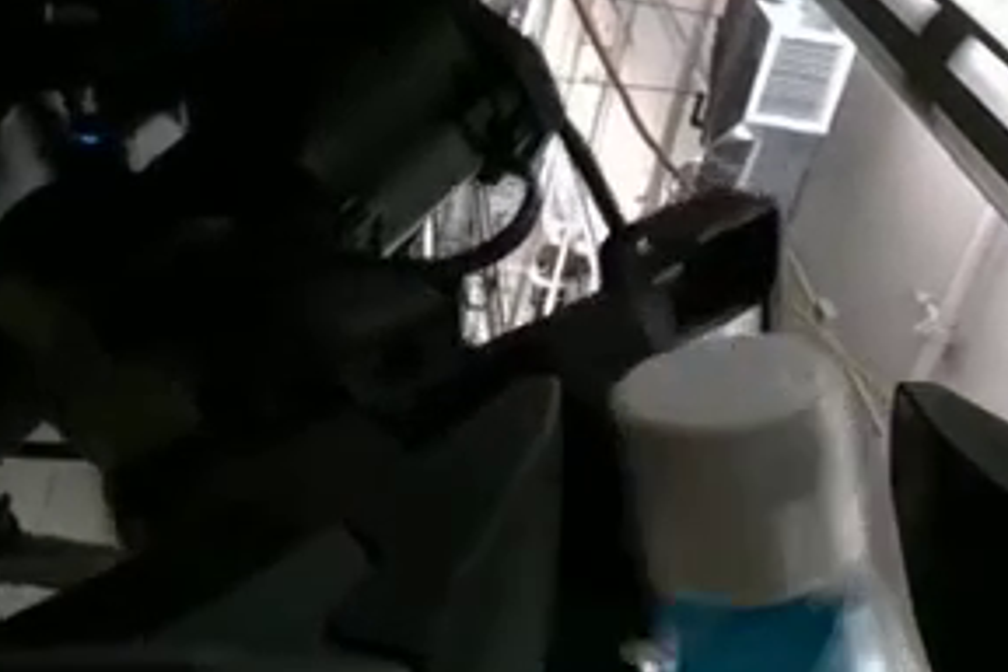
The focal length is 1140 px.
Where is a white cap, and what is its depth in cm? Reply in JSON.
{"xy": [733, 414], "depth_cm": 11.3}
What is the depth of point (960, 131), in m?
1.865
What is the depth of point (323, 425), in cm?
15.8
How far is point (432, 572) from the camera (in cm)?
6.9
